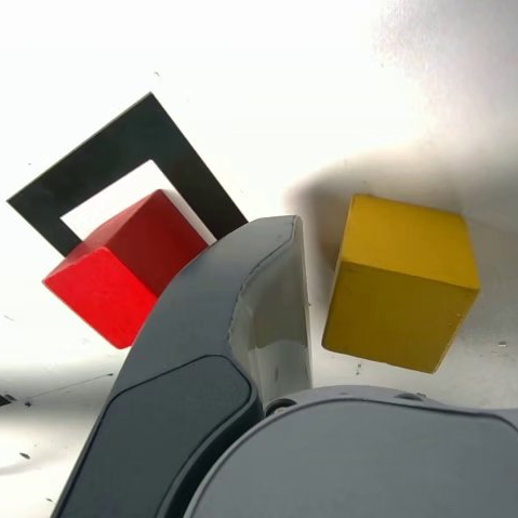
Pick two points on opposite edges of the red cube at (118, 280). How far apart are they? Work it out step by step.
Physical span ≈ 5.3 cm
Endpoints: (82, 317), (182, 217)
Span in the image = √((182 − 82)² + (317 − 217)²) = 141 px
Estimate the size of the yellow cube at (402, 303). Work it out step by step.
Physical span ≈ 5.4 cm
Endpoints: (390, 363), (422, 208)
Span in the image = √((422 − 390)² + (363 − 208)²) = 158 px
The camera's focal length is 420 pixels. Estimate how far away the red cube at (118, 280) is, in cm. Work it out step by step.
Depth = focal length × physical span / span in the image = 420 × 5.3 / 141 = 15.8 cm
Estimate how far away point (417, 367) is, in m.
0.133
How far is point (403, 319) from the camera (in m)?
0.125
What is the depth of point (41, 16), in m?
0.134
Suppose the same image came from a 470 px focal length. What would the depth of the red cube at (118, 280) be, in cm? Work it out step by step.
Depth = focal length × physical span / span in the image = 470 × 5.3 / 141 = 17.7 cm
